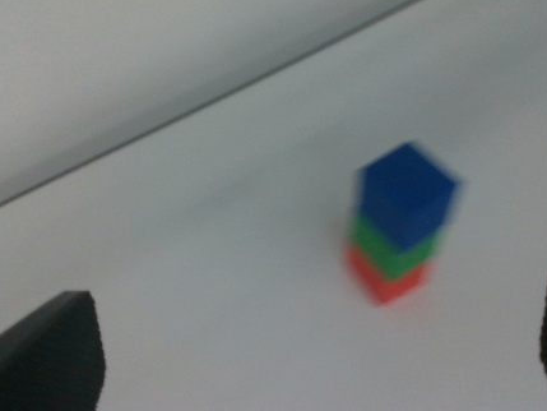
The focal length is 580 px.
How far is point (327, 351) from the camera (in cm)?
47.3
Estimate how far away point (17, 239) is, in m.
0.540
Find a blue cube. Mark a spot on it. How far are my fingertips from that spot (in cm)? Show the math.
Where the fingertips would meet: pixel (314, 332), depth ≈ 11.9 cm
Blue cube: pixel (407, 186), depth ≈ 40.3 cm
Forward = object depth - fingertip depth = 40.3 - 11.9 = 28.4 cm
Right of the fingertips ≈ 7.4 cm
Down from the fingertips ≈ -2.7 cm
Total distance = √(forward² + right² + down²) = √(28.4² + 7.4² + (-2.7)²) = 29.5 cm
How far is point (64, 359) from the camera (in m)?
0.093
